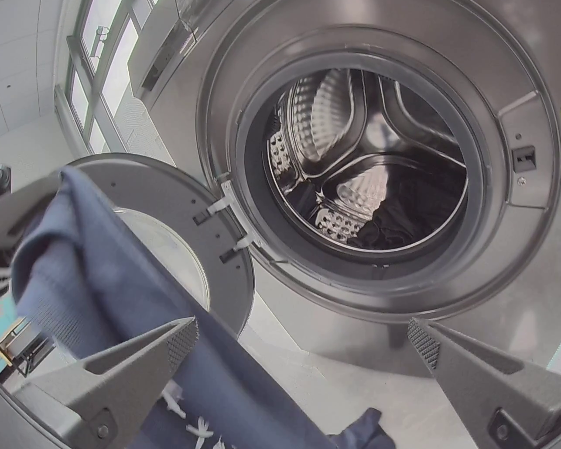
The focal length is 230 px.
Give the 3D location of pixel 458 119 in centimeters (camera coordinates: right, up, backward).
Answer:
(14.7, 8.4, -14.2)

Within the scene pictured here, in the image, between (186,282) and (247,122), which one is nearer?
(247,122)

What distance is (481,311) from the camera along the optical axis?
0.222 meters

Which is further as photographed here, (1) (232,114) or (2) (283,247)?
(2) (283,247)

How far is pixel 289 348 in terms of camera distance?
65.7 cm

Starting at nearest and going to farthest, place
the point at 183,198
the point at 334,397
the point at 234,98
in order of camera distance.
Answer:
the point at 234,98
the point at 183,198
the point at 334,397

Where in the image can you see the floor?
[306, 379]

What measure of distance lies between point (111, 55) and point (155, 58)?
2.267 meters

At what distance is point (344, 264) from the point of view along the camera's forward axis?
367mm

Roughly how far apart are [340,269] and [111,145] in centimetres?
285.7

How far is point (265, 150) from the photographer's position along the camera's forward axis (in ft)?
1.172

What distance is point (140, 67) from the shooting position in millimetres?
295

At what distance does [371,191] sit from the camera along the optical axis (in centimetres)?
52.4

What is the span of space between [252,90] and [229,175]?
0.477 feet

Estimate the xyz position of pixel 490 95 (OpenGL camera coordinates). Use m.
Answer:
(0.166, 0.100, -0.118)

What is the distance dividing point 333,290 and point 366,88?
15.71 inches

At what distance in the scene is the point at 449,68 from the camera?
4.96 inches

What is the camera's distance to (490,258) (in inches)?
7.36
